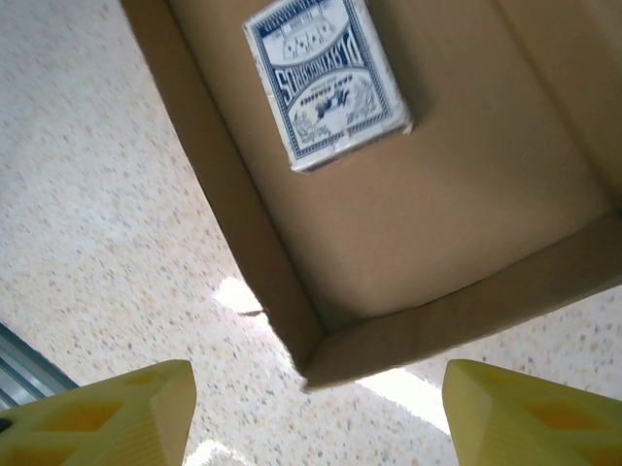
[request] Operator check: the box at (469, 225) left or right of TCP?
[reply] That's right.
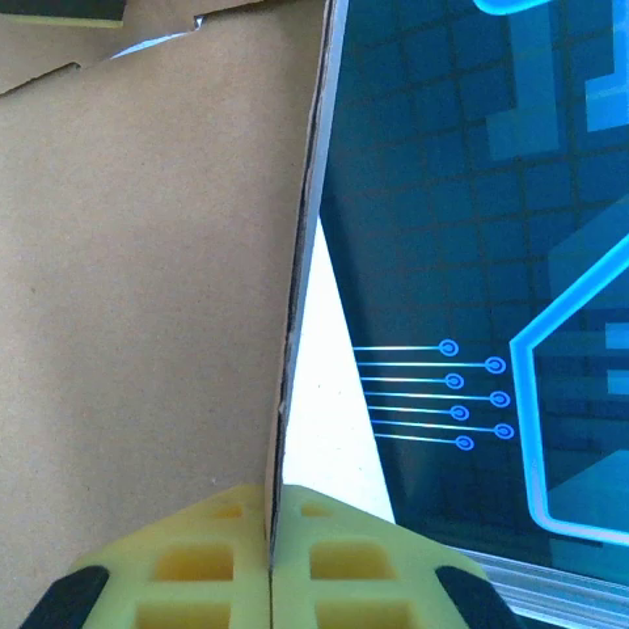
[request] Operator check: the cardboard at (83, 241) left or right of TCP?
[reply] That's left.
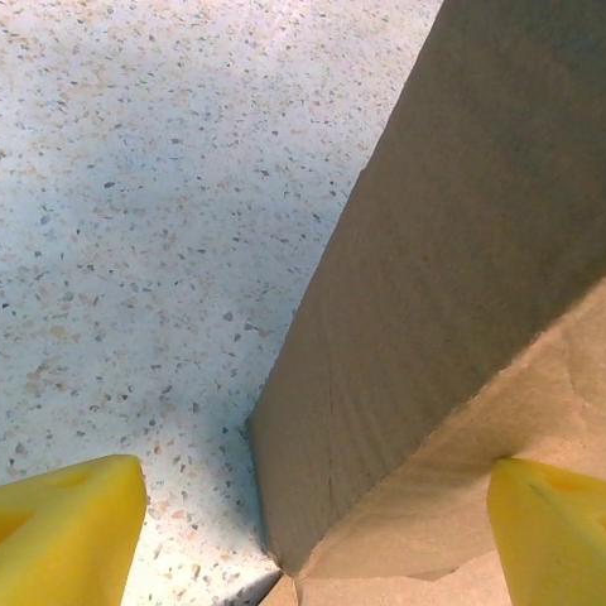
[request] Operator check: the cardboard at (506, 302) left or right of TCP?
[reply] That's right.
